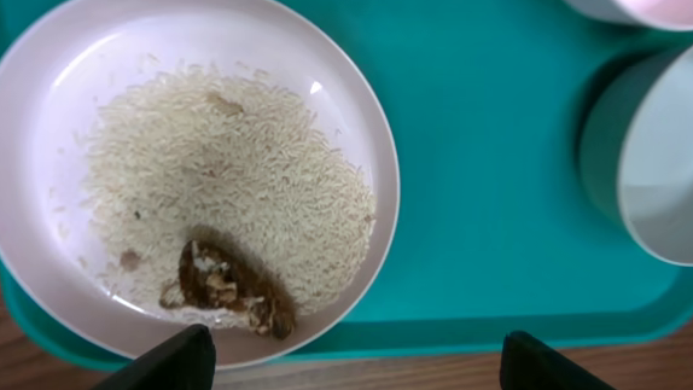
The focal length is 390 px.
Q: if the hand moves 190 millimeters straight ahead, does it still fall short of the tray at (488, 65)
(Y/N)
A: N
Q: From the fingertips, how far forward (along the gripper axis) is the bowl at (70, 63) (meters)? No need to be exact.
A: 0.10
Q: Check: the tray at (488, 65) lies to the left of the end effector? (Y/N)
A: N
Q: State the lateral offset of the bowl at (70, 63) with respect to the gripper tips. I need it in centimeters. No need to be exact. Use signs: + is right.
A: -12
